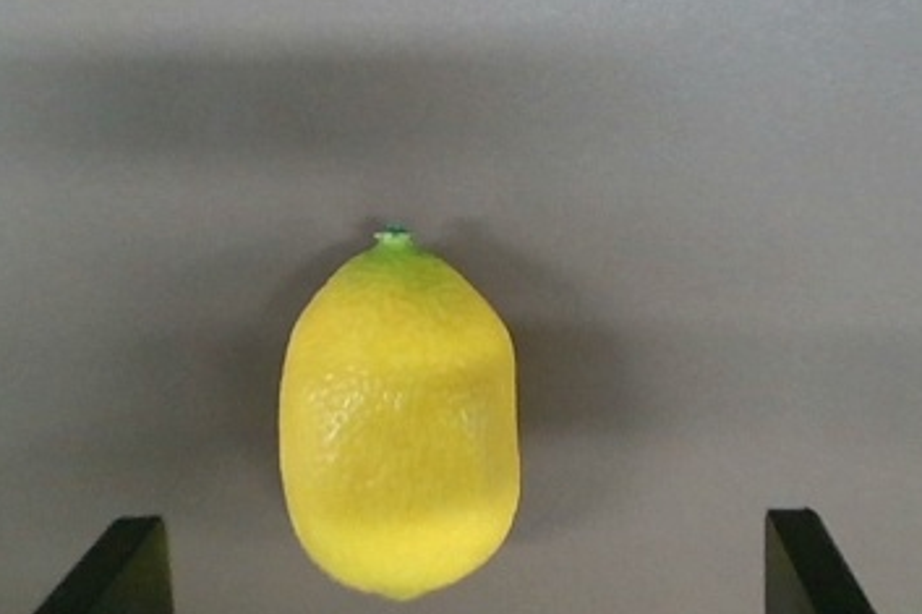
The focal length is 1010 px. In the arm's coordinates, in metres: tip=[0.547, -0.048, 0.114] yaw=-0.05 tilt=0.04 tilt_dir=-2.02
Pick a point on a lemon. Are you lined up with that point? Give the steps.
Lemon: pixel (400, 403)
Going straight down, the gripper lands at: (494, 350)
Error right in the picture ≈ -0.020 m
Error up in the picture ≈ -0.005 m
Picture right, in the arm's axes = (cos(yaw), sin(yaw)) = (cos(-0.05), sin(-0.05)) = (0.999, -0.050)
Picture up, in the arm's axes = (-sin(yaw), cos(yaw)) = (0.050, 0.999)
Move = error right × picture right + error up × picture up = -0.020 × (0.999, -0.050) + (-0.005) × (0.050, 0.999) = (-0.020, -0.004) m
Goal = tip + move = (0.547, -0.048) + (-0.020, -0.004) = (0.527, -0.052) m
Length of the move = √((-0.020)² + (-0.004)²) = 0.02040 m
Lined up (within 0.02 m)? 0.02040 ≥ 0.02, so no
